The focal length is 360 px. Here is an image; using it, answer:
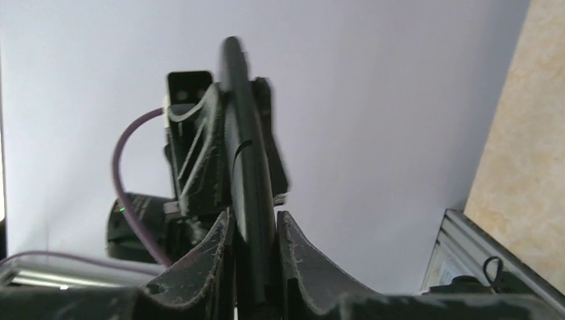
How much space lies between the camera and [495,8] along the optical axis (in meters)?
0.65

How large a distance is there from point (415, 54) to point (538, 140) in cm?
25.1

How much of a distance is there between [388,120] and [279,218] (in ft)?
1.99

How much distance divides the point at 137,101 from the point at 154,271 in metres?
0.38

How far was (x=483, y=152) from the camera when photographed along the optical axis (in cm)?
65.3

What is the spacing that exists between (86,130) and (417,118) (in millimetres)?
654

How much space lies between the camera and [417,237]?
29.87 inches

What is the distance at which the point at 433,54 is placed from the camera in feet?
2.18

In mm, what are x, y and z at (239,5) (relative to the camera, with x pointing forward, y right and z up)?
(641, -78, 277)

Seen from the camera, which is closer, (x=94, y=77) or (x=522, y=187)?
(x=522, y=187)

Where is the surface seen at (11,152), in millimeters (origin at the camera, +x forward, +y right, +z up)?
(710, -559, 14)

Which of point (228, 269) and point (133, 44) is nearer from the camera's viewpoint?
point (228, 269)

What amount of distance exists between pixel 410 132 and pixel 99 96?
61.0 cm

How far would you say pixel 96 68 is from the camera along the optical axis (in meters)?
0.67

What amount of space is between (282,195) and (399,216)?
573mm

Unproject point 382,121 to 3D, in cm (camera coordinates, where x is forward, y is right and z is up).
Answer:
(69.6, 19.2, 7.3)

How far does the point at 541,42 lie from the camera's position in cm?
55.4

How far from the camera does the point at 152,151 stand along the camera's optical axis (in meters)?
0.71

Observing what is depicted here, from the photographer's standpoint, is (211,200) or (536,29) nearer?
(211,200)

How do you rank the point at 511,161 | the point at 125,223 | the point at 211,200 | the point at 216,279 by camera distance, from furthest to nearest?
the point at 511,161, the point at 125,223, the point at 211,200, the point at 216,279

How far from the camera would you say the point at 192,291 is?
70 millimetres

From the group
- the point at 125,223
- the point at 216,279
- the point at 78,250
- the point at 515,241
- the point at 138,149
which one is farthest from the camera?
the point at 78,250

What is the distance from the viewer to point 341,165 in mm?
717
